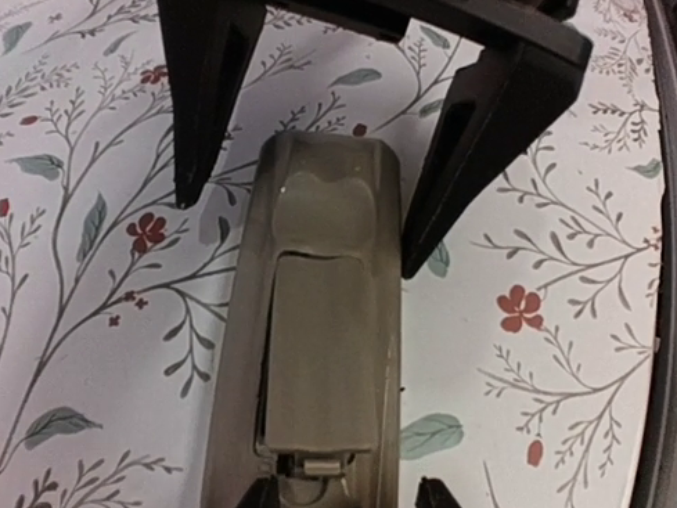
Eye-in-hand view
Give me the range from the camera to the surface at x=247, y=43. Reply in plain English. The surface at x=247, y=43 lies at roughly 14.4 centimetres from the camera.
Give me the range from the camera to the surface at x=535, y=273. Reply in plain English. The surface at x=535, y=273 lies at roughly 16.1 centimetres from the camera.
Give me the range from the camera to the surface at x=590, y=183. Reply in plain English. The surface at x=590, y=183 lies at roughly 18.8 centimetres from the camera.
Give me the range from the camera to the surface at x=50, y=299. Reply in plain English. The surface at x=50, y=299 lies at roughly 13.8 centimetres from the camera.
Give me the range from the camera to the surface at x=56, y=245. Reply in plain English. The surface at x=56, y=245 lies at roughly 14.9 centimetres from the camera.
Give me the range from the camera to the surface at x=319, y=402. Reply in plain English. The surface at x=319, y=402 lies at roughly 10.1 centimetres from the camera.
